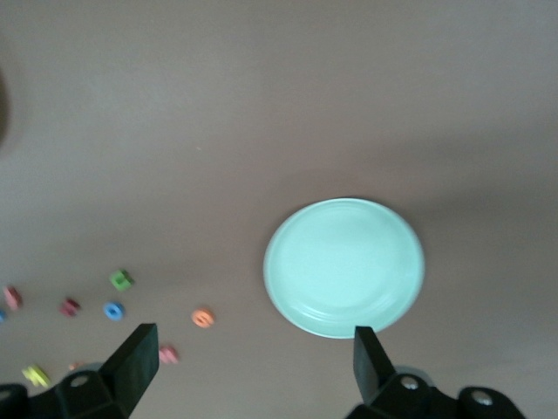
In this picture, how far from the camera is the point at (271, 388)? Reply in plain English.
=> Roughly 52.4 cm from the viewpoint.
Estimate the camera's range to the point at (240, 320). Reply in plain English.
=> 49.1 cm or so.
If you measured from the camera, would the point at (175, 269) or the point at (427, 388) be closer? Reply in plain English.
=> the point at (427, 388)
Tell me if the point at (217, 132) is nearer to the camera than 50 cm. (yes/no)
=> yes
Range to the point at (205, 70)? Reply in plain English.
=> Its depth is about 39.4 cm.
